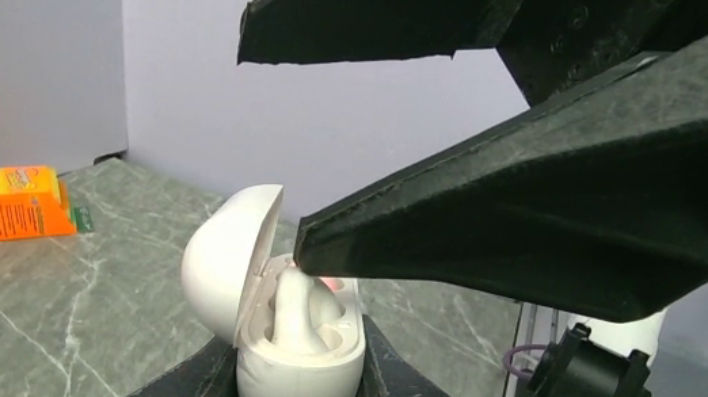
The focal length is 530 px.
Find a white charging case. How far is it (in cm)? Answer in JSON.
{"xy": [296, 393], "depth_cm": 8.9}
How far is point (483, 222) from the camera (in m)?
0.094
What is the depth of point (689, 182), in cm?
8.5
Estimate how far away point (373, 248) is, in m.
0.097
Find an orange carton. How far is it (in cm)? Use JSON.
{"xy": [0, 203], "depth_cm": 64.2}
